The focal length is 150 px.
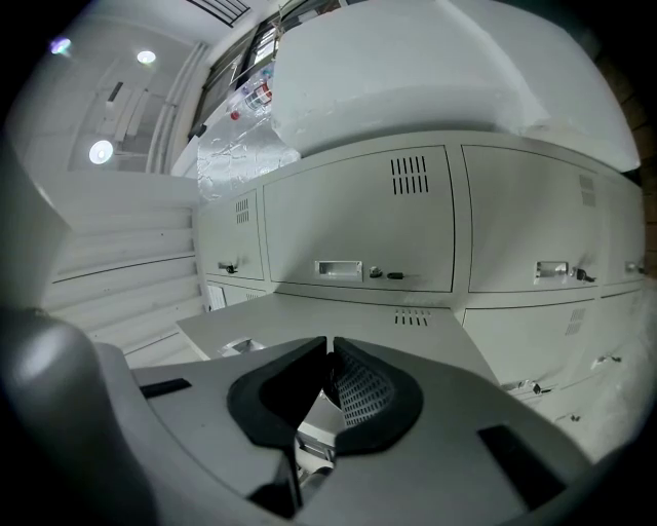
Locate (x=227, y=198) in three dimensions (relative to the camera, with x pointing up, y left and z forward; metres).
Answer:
(0.217, 0.353, 0.451)

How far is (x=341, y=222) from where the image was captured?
0.983ft

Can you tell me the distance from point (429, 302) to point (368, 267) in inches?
5.22

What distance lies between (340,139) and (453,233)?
0.30 meters

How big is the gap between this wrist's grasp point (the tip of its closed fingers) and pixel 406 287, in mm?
216

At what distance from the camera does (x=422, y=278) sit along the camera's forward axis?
9.93 inches

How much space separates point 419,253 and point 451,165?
0.538 ft

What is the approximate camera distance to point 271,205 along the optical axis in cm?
36.9

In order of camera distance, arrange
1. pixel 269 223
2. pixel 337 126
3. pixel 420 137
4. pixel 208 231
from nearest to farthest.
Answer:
pixel 420 137, pixel 337 126, pixel 269 223, pixel 208 231

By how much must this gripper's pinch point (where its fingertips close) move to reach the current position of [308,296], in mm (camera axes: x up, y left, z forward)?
(-28, 46, 255)

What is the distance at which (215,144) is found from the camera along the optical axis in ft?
1.70

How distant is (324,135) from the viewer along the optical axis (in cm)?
28.6

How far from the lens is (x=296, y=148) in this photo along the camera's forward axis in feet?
1.10

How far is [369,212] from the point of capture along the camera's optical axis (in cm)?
27.4

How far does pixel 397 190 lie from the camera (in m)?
0.25

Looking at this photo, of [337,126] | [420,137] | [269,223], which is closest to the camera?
[420,137]

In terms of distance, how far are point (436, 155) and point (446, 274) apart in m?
0.21

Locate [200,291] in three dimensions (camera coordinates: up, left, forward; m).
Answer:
(-0.313, 1.415, 1.381)

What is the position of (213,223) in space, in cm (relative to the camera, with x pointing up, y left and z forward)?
(15.3, 46.1, 51.2)

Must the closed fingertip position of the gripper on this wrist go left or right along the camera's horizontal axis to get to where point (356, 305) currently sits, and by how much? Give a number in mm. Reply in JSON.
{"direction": "right", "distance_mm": 58}

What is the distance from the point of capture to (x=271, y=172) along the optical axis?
0.35 meters

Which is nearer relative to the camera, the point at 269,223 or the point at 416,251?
the point at 416,251

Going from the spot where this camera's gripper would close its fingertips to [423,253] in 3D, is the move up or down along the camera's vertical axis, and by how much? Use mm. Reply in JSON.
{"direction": "up", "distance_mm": 69}

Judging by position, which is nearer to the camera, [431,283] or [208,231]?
[431,283]

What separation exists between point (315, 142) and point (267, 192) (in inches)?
6.86

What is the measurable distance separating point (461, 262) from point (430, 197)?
0.12 metres

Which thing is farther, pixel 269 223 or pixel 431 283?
pixel 269 223
